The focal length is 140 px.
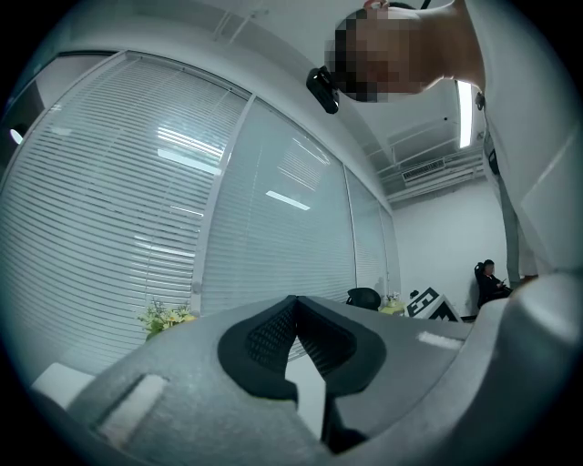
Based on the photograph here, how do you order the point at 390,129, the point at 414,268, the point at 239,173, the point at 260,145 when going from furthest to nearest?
the point at 414,268
the point at 390,129
the point at 260,145
the point at 239,173

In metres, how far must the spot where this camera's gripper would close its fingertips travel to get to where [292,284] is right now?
0.568

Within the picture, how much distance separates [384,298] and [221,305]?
187.1 centimetres

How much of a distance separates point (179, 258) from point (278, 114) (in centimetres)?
115.0

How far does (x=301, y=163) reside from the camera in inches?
35.09

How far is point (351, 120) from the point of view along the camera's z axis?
5.822 ft

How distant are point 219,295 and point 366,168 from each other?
99.91 inches

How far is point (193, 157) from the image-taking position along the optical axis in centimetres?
45.5

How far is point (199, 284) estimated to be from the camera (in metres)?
0.389

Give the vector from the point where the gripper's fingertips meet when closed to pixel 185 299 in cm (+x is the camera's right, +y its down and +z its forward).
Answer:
(-35.3, 16.6, 24.1)

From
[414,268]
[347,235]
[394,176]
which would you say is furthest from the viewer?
[394,176]

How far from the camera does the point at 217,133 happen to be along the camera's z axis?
538mm

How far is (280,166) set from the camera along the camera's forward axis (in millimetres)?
758

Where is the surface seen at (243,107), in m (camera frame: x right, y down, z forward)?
(-0.311, -0.797, 0.673)

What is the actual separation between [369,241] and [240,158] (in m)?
1.417

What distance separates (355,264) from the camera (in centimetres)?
107.7

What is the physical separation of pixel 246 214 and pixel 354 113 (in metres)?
2.346

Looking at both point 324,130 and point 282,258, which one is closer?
point 282,258

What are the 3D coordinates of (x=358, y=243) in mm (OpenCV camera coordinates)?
(602, 104, 1179)

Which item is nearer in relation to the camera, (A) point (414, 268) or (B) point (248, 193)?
(B) point (248, 193)

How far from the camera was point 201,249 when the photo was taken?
1.384ft

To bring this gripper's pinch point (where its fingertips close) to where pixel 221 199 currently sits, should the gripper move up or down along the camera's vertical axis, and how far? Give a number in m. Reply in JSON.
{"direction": "up", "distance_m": 0.184}

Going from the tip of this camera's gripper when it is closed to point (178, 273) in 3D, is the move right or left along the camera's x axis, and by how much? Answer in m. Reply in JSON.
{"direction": "left", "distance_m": 0.376}

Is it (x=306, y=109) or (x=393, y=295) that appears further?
(x=393, y=295)

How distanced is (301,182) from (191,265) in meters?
0.742

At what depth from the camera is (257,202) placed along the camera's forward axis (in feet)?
2.018

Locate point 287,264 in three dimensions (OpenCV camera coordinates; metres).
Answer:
(-0.024, 0.156, 0.648)
